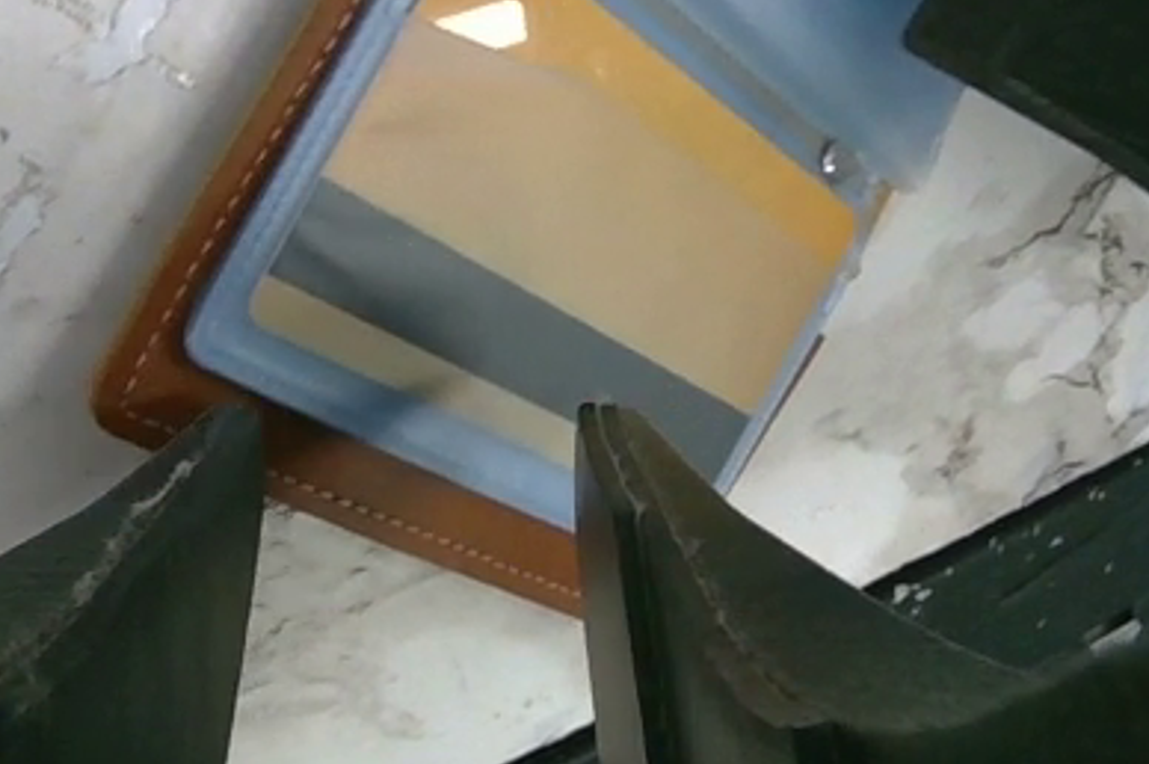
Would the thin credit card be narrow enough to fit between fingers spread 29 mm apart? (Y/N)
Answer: N
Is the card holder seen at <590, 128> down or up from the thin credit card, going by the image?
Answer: up
